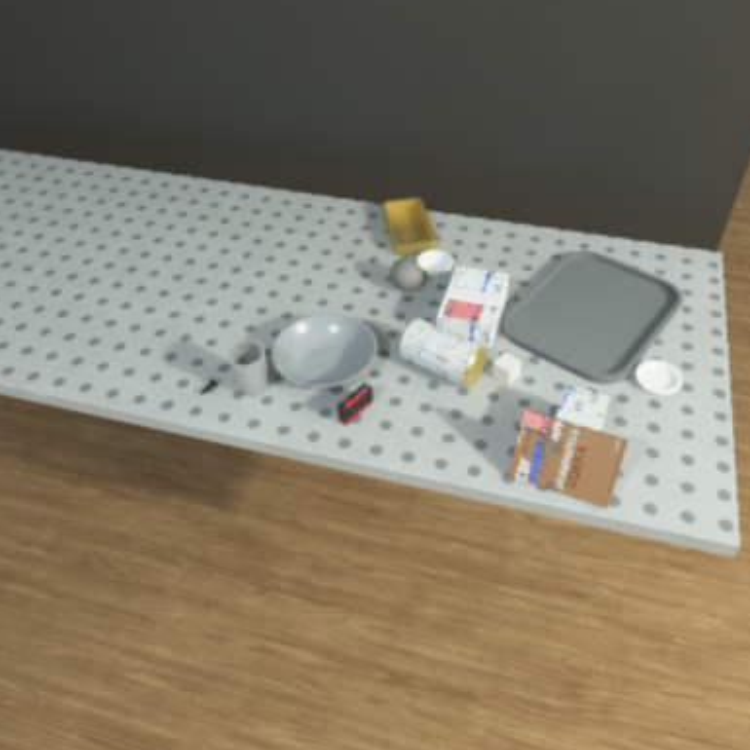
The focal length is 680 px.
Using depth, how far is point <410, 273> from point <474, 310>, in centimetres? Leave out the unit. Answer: 14.5
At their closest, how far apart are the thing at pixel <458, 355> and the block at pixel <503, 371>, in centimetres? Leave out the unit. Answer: 1.4
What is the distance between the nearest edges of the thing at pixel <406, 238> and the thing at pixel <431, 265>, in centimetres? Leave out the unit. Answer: 2.3
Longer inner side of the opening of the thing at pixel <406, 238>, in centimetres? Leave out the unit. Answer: 14.0
